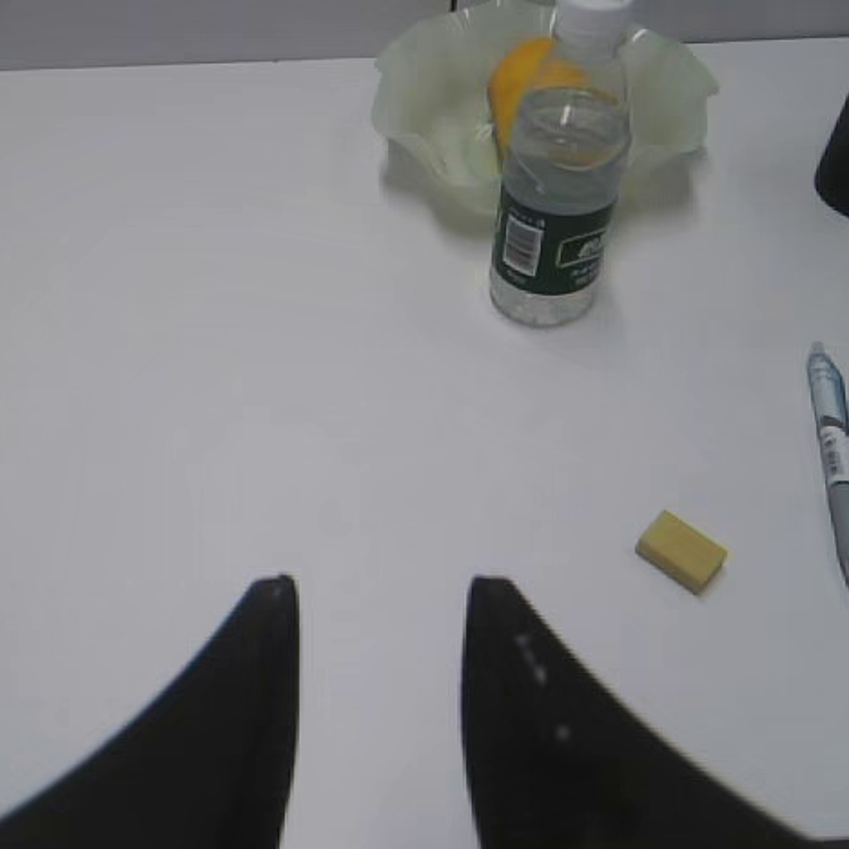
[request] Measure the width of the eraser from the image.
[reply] 0.023 m
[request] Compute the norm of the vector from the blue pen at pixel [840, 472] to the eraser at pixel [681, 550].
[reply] 0.092 m
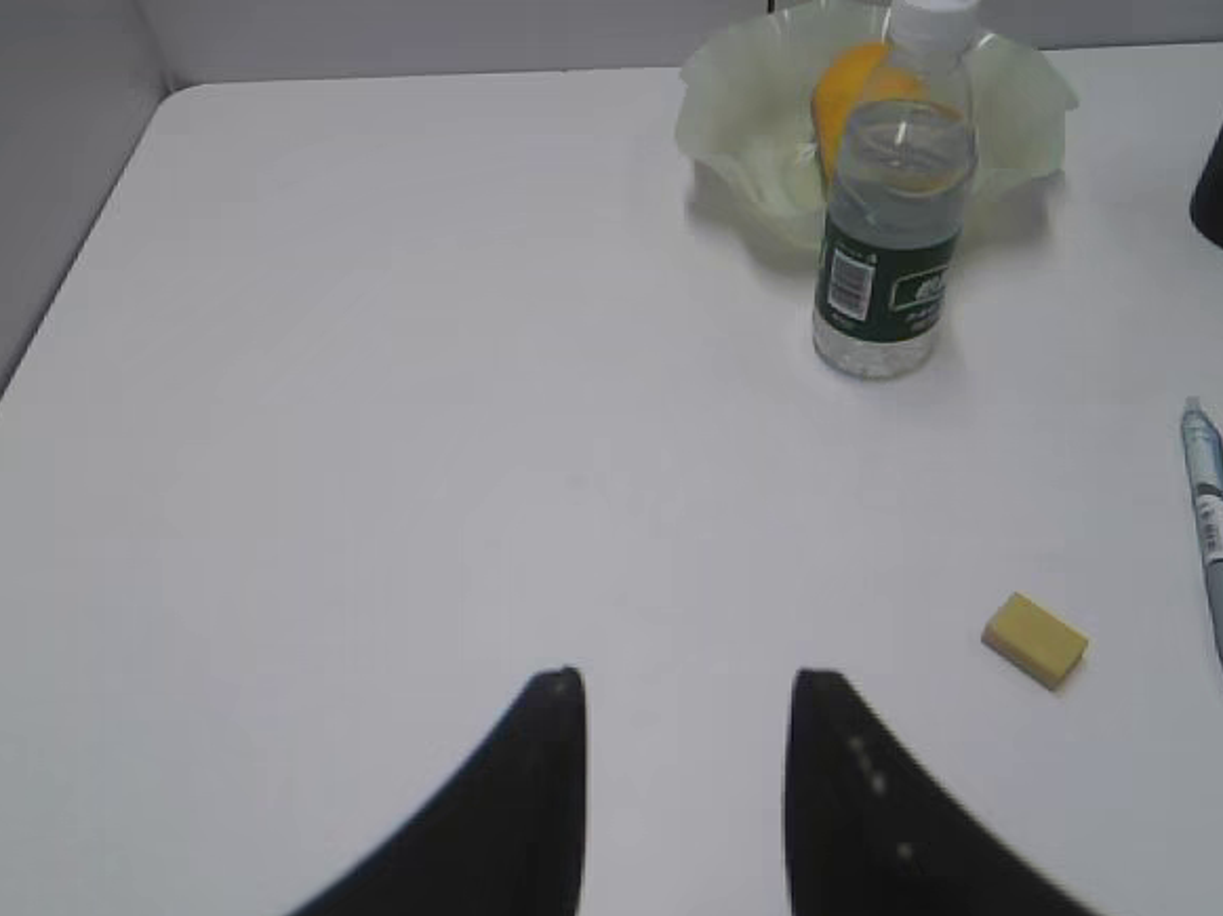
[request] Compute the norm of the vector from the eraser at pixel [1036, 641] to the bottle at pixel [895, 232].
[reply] 0.172 m
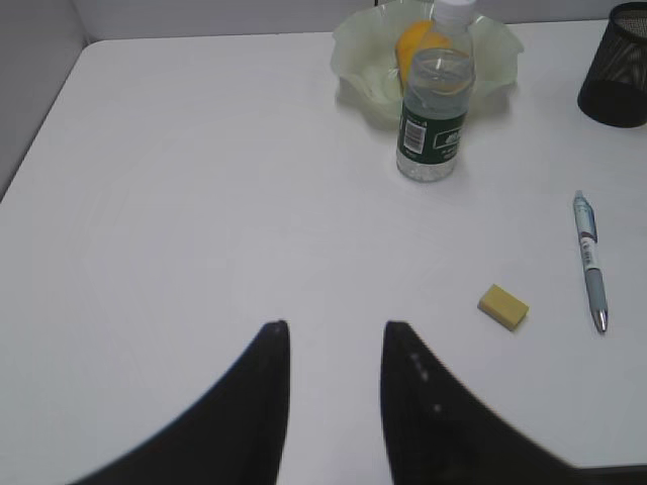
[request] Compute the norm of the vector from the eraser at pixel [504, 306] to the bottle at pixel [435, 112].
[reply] 0.171 m
